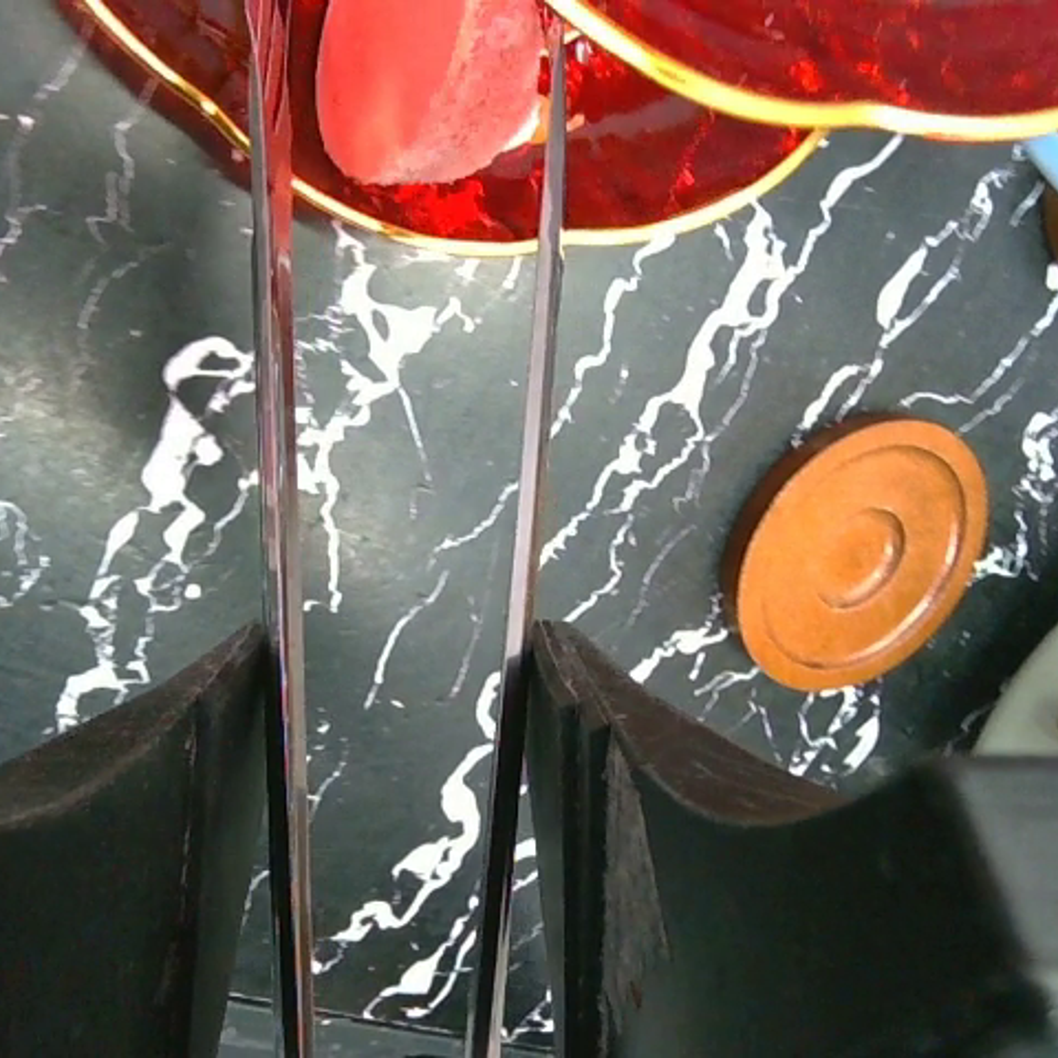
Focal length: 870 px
Query: Edge to edge, how wide is the brown saucer at pixel [856, 541]?
Result: Approximately 10.8 centimeters
Query: How much distance separates the camera from the brown saucer at pixel [856, 541]?
Result: Approximately 32.0 centimeters
